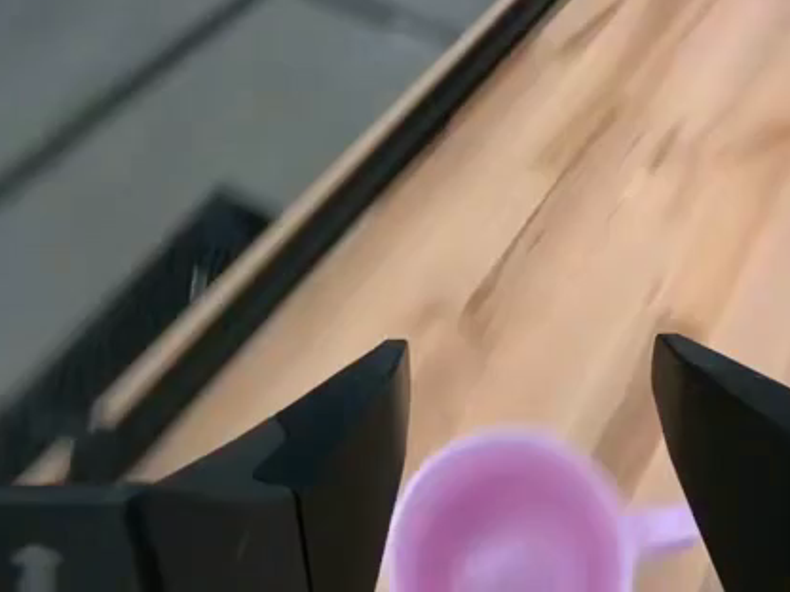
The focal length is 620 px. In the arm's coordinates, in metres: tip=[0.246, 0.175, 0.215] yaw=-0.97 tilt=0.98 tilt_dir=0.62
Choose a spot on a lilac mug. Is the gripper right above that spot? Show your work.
Lilac mug: pixel (513, 522)
Where the gripper would land: (512, 563)
Error right in the image ~ 0.002 m
Error up in the image ~ 0.015 m
Image right, in the arm's axes = (cos(yaw), sin(yaw)) = (cos(-0.97), sin(-0.97)) = (0.565, -0.825)
Image up, in the arm's axes = (-sin(yaw), cos(yaw)) = (0.825, 0.565)
Move = error right * image right + error up * image up = 0.002 * (0.565, -0.825) + 0.015 * (0.825, 0.565) = (0.014, 0.007) m
Goal = tip + move = (0.246, 0.175) + (0.014, 0.007) = (0.260, 0.182) m
Length of the move = sqrt(0.014**2 + 0.007**2) = 0.016 m
Lined up (within 0.02 m)? 0.016 < 0.02, so yes
